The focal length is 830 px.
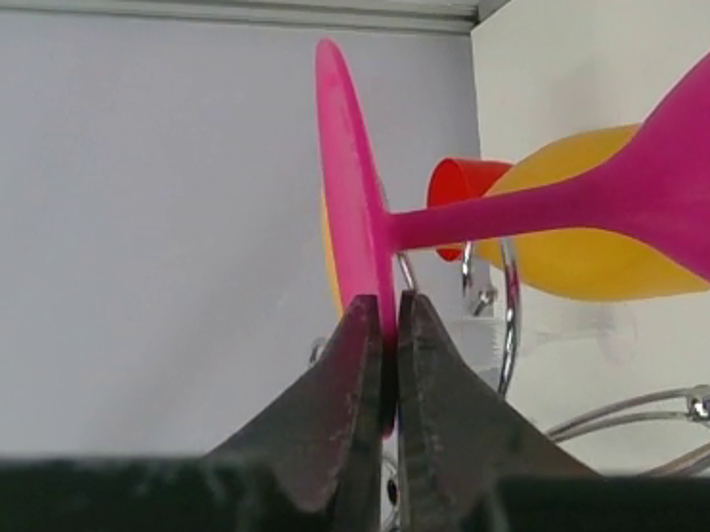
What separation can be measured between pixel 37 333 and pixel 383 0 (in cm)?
51.6

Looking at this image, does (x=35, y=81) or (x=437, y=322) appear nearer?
(x=437, y=322)

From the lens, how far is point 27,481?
0.034 m

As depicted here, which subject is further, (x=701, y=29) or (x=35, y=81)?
(x=35, y=81)

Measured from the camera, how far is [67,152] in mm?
857

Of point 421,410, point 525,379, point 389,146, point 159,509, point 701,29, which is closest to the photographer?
point 159,509

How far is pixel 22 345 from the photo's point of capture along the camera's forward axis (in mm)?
832

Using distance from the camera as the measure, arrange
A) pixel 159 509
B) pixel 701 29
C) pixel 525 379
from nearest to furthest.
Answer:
pixel 159 509
pixel 701 29
pixel 525 379

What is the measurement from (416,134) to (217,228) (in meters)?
0.259

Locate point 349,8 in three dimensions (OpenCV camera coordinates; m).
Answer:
(-0.006, -0.299, 0.942)

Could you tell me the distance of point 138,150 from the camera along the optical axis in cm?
87.9

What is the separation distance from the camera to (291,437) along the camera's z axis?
83mm

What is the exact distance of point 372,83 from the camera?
0.964 meters

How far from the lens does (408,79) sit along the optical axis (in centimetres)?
97.6

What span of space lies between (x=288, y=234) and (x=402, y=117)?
0.648ft

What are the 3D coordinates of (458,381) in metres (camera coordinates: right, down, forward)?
(0.012, 0.014, 0.099)

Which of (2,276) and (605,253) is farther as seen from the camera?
(2,276)

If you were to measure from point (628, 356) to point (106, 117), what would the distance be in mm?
574

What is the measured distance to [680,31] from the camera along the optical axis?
24.83 inches

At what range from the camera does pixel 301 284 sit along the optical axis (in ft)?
3.018

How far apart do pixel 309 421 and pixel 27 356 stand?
81.2 cm

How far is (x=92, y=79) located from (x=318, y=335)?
0.363 m

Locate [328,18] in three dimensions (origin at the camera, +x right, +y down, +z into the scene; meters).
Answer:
(-0.030, -0.288, 0.943)
